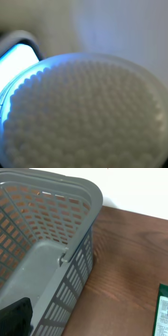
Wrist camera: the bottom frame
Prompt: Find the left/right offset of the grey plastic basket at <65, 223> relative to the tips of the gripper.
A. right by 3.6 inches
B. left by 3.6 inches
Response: B

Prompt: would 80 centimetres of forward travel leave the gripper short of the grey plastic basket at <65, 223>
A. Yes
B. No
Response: B

